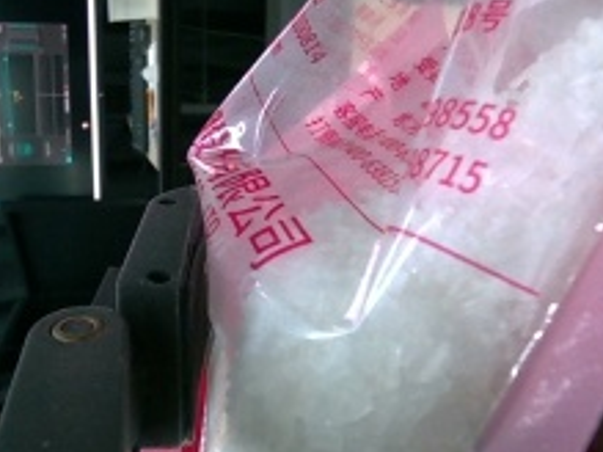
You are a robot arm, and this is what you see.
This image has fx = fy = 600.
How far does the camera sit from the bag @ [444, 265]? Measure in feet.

0.2 feet

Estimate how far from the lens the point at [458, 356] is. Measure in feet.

0.2 feet

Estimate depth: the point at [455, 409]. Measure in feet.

0.2 feet

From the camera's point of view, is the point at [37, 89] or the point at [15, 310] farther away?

The point at [15, 310]

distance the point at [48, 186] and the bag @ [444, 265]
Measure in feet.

5.4 feet

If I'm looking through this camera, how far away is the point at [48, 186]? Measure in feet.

5.1 feet

